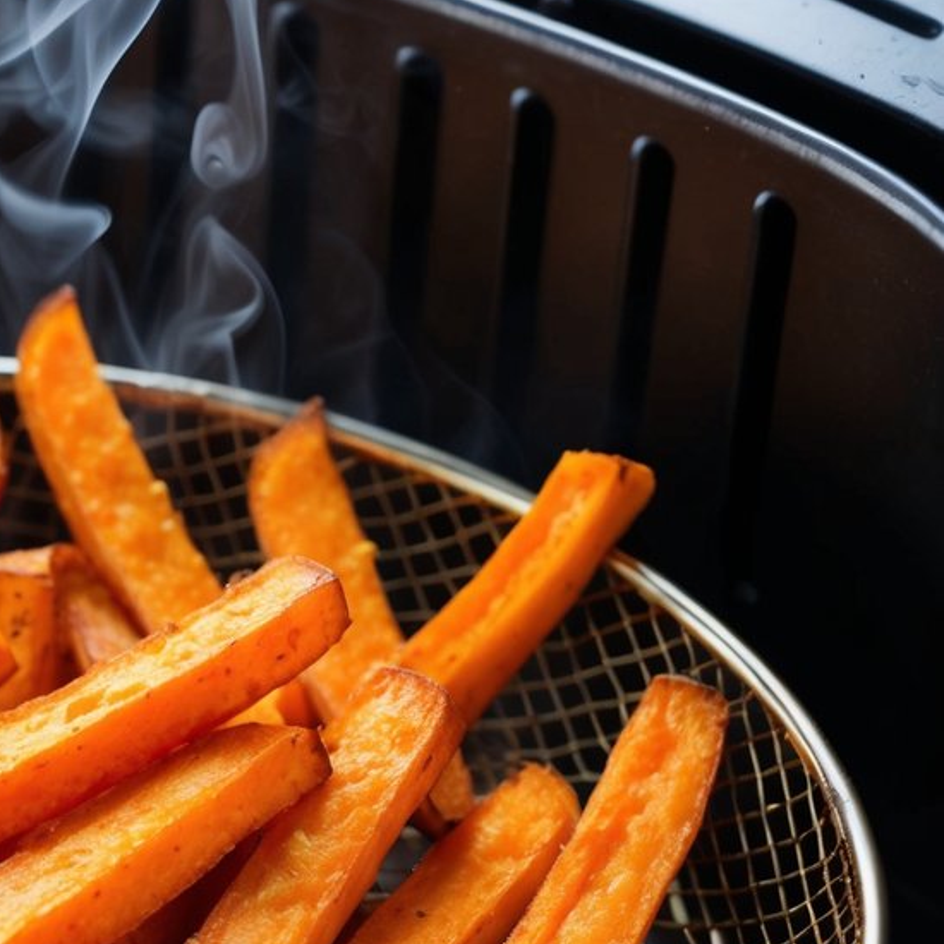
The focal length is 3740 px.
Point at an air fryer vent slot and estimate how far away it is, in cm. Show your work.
Location: (757, 383)
Endpoints: (737, 593), (773, 191)
Size in the image = sqrt((773 - 737)^2 + (593 - 191)^2) = 404 px
Real size: about 5.8 cm
Depth = focal length * real size / size in the image = 3740 * 5.8 / 404 = 53.7 cm
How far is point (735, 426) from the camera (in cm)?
54.6
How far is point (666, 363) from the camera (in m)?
0.552
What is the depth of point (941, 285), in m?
0.508
